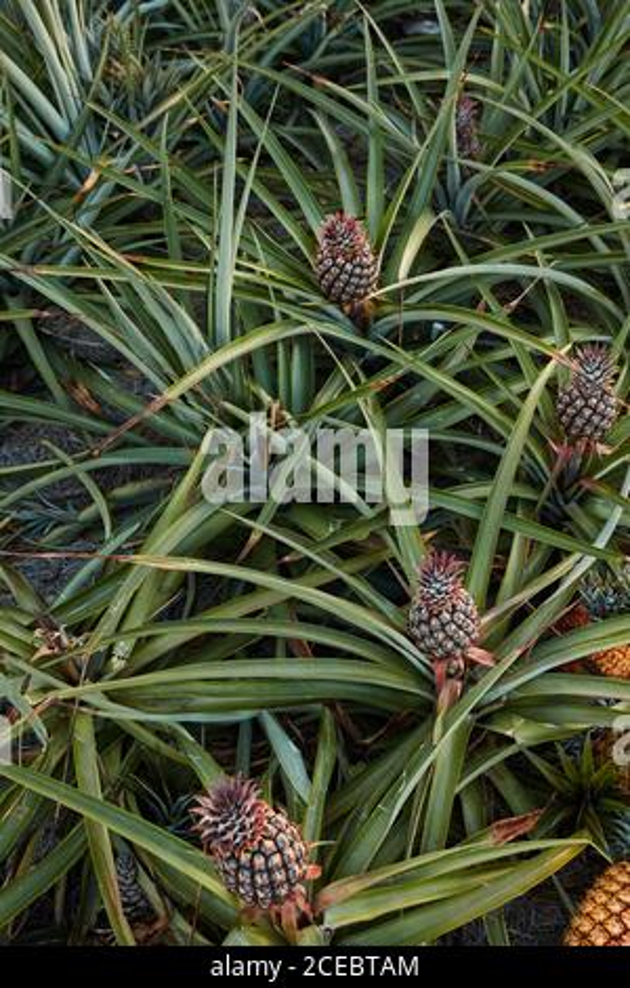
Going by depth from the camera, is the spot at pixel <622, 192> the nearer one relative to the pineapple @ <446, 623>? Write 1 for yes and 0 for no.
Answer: 0
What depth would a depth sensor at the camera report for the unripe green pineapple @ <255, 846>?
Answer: roughly 6.4 feet
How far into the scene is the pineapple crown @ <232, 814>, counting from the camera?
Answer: roughly 6.3 feet
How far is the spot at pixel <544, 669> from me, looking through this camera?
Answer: roughly 7.3 feet
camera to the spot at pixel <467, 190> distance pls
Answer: roughly 9.5 feet
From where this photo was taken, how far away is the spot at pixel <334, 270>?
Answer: roughly 8.5 feet
